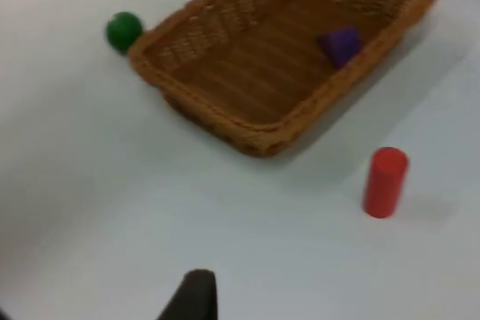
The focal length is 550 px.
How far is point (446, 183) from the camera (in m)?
0.483
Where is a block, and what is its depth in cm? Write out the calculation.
Position in the image: (342, 43)
Endpoints: (326, 54), (359, 35)
Size in the image = √((359 - 326)² + (54 - 35)²) = 38 px
Physical size ≈ 3.7 cm
Depth = focal length · physical size / size in the image = 550 · 3.7 / 38 = 53.6 cm
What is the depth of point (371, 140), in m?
0.520
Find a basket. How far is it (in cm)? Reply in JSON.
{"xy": [340, 87], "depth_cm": 48.3}
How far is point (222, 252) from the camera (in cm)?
44.1
